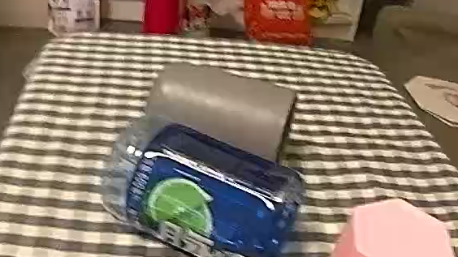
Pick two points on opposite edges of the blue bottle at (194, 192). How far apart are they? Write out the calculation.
Actual span ≈ 11.1 cm
Edge pixels: (110, 155), (288, 234)
Span in pixels = √((288 − 110)² + (234 − 155)²) = 195 px
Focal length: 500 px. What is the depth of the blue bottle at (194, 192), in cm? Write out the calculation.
Distance from the camera = focal length × actual span / span in pixels = 500 × 11.1 / 195 = 28.5 cm
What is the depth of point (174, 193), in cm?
27.8
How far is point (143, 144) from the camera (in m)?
0.289
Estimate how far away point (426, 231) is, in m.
0.205
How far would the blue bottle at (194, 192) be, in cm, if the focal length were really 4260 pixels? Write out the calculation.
Distance from the camera = focal length × actual span / span in pixels = 4260 × 11.1 / 195 = 242.5 cm
